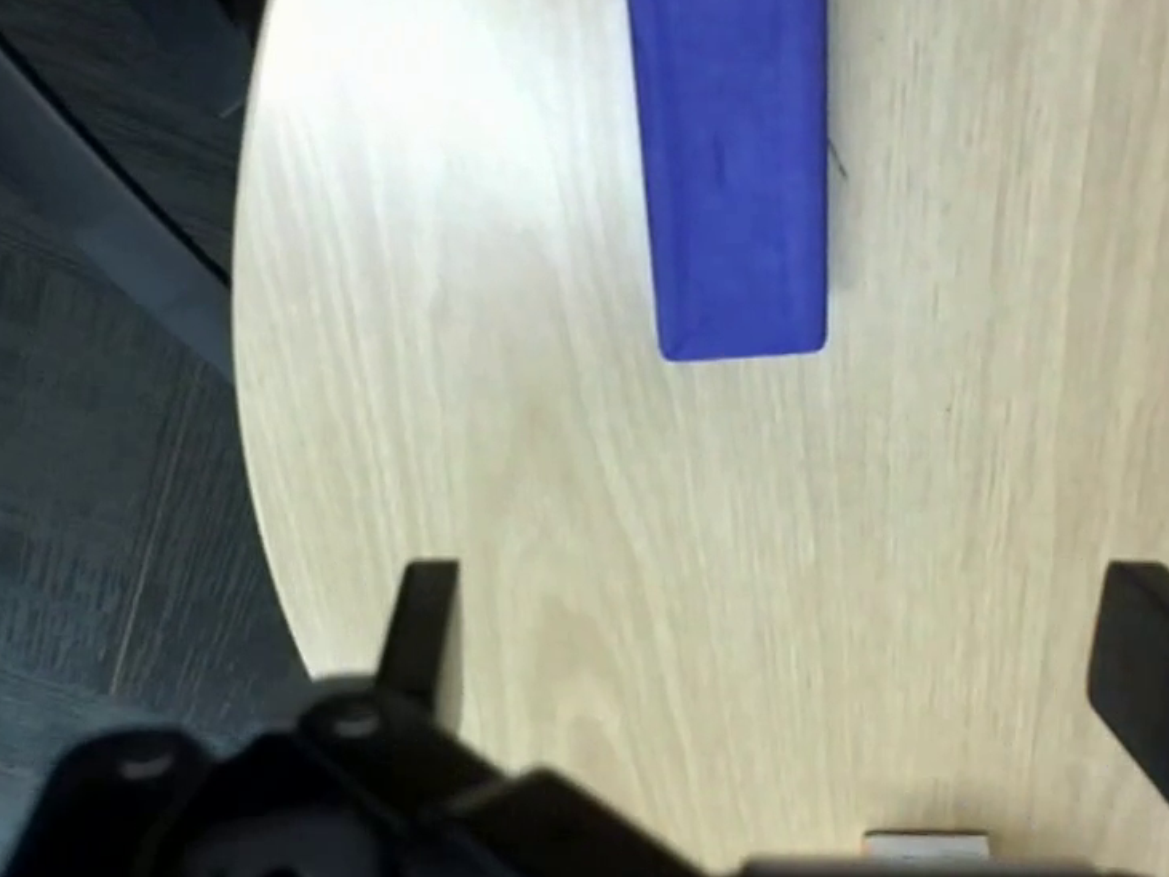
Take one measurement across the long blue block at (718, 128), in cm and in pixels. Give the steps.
Physical size ≈ 5.1 cm
Endpoints: (637, 129), (825, 127)
Apparent size = √((825 - 637)² + (129 - 127)²) = 188 px
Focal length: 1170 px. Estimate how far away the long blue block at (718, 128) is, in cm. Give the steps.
Depth = focal length × physical size / apparent size = 1170 × 5.1 / 188 = 31.7 cm
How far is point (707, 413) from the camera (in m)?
0.395
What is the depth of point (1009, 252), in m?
0.355
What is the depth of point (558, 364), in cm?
38.9
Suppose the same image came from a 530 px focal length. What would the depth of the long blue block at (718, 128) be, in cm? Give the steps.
Depth = focal length × physical size / apparent size = 530 × 5.1 / 188 = 14.4 cm
